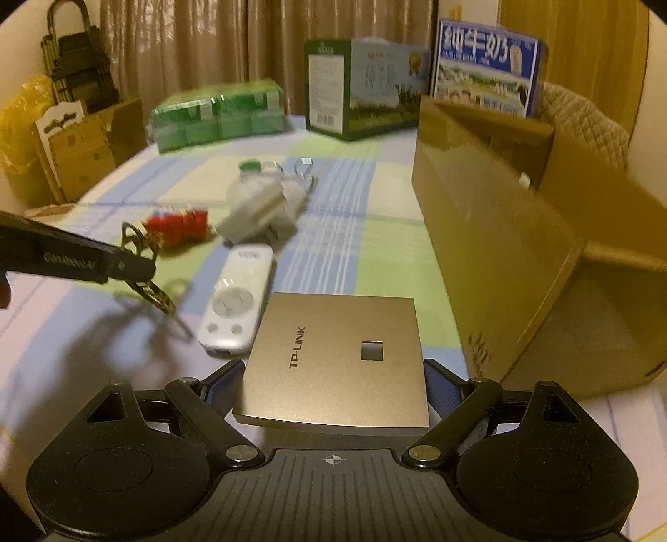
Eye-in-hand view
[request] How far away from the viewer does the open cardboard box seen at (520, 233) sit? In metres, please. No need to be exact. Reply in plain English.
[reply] The depth is 0.13 m.
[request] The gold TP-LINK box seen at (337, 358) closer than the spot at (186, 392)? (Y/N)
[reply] N.
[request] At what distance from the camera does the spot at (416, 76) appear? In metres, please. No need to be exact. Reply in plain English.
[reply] It's roughly 0.55 m from the lens.
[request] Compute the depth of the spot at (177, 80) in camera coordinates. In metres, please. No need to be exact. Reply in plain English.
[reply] The camera is 1.26 m from the spot at (177, 80).
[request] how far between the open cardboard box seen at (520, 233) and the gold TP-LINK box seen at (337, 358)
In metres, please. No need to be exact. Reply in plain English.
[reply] Around 0.11 m.
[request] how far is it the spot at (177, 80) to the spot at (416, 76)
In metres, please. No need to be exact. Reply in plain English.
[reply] Estimated: 1.42 m.
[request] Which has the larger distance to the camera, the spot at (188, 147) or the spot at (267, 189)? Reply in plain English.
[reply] That's the spot at (188, 147).
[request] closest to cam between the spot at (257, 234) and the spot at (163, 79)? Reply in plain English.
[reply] Going with the spot at (257, 234).
